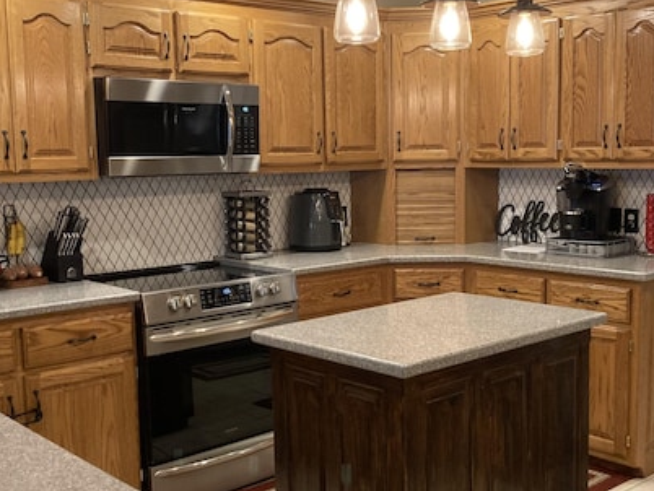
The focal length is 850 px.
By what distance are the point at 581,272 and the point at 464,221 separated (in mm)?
1047

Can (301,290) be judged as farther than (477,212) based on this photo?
No

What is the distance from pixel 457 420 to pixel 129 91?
6.94 ft

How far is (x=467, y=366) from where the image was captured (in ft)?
7.68

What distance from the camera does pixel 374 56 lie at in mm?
4629

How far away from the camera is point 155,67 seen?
3.79 meters

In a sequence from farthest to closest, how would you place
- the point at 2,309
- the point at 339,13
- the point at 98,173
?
the point at 98,173 → the point at 2,309 → the point at 339,13

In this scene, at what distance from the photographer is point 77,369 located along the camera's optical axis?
3.31 metres

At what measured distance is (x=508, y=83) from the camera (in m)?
4.41

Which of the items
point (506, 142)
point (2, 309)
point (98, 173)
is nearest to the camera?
point (2, 309)

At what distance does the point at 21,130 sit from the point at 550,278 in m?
2.40

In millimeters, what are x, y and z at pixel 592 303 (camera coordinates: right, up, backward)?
(1202, -261, -3780)

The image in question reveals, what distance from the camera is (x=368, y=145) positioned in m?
4.64

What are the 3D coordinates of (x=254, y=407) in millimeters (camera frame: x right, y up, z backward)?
(-323, -726, -3805)

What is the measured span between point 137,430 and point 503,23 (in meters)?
2.71

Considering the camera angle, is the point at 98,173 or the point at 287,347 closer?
the point at 287,347

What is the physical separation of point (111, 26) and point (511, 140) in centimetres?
208

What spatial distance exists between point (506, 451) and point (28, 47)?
2430 mm

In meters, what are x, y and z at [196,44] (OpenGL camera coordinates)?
(-0.59, 0.91, -3.90)

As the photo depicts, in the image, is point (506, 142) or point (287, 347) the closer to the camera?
point (287, 347)

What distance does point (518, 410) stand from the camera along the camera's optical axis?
8.16 ft

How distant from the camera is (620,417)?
12.2 ft

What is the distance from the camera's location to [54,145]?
3.56 meters
